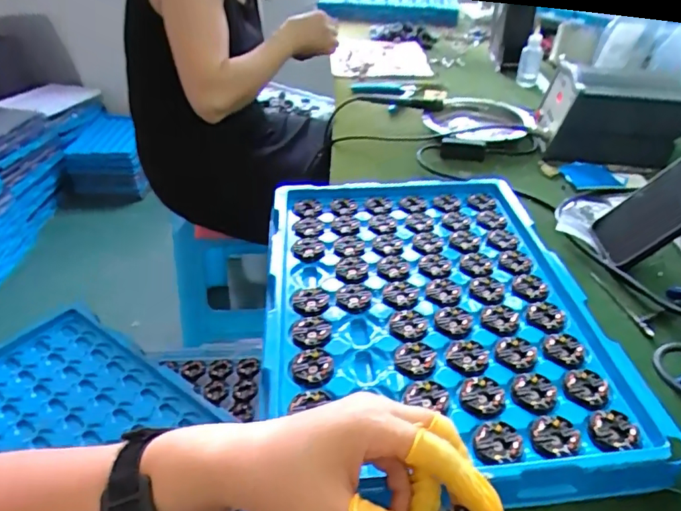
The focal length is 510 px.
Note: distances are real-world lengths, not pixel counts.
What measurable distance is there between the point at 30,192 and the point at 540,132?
221.1 centimetres

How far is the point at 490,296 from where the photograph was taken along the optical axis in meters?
0.454

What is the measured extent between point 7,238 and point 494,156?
6.414 ft

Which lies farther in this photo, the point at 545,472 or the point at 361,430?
the point at 545,472

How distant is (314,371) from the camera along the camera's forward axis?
38.8 cm

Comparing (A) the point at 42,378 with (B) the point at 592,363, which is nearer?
(B) the point at 592,363

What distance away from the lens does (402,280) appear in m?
0.476

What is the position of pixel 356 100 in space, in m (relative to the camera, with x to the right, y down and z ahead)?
(0.027, -0.259, 0.861)

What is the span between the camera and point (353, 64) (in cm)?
119.3

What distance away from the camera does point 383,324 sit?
434 millimetres

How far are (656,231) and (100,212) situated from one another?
2.358m

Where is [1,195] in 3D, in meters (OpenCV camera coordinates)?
(-1.348, -0.239, 2.102)

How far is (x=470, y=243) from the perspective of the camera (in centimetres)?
52.2

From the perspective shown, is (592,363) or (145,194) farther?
(145,194)

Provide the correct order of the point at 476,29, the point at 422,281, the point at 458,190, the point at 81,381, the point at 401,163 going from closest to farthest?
the point at 422,281 < the point at 458,190 < the point at 81,381 < the point at 401,163 < the point at 476,29

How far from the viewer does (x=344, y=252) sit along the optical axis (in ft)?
1.679

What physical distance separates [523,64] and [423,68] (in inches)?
11.63

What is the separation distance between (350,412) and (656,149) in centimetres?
62.7

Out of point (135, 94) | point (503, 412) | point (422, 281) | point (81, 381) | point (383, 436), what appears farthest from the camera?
point (135, 94)

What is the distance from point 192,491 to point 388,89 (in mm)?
824

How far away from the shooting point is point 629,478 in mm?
311

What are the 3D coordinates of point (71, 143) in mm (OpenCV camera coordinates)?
(-1255, -525, 2458)

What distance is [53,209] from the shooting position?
2300 mm
